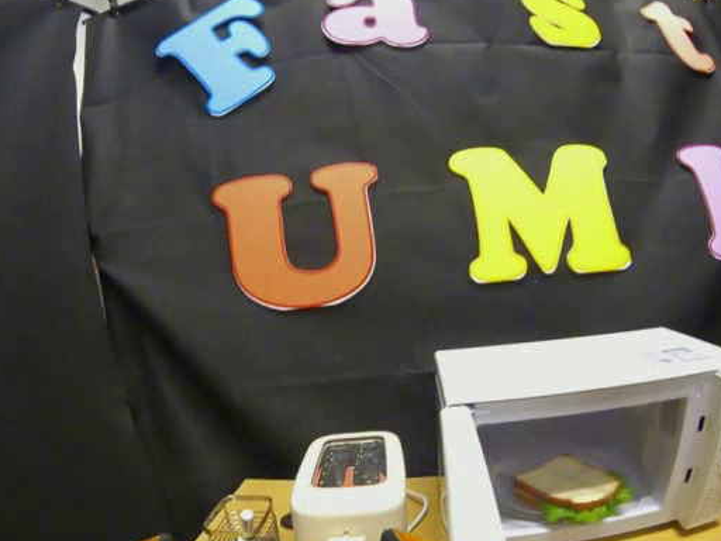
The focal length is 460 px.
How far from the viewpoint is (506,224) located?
80.2 centimetres

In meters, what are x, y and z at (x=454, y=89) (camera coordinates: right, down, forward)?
(0.196, -0.411, 0.820)

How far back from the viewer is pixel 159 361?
2.427 feet

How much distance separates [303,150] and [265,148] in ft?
0.234

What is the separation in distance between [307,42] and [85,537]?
1.165 m

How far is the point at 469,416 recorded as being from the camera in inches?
14.41

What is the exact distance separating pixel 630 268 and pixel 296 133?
698mm

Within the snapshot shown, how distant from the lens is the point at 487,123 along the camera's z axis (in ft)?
2.679

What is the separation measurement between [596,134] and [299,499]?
90.7 cm

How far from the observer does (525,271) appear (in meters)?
0.794

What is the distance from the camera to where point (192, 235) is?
775 millimetres

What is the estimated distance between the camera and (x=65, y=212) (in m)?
0.677

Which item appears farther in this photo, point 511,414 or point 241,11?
point 241,11

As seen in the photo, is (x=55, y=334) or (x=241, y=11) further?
(x=241, y=11)

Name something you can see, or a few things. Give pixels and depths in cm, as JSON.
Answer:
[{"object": "door", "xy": [472, 489], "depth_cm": 23.6}, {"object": "microwave oven", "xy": [600, 433], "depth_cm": 55.4}, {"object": "sandwich", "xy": [571, 489], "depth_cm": 42.7}]

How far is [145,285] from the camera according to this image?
735 mm

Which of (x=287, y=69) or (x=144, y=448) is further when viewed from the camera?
(x=287, y=69)

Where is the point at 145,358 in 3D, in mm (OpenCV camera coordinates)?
(-391, 175, 738)
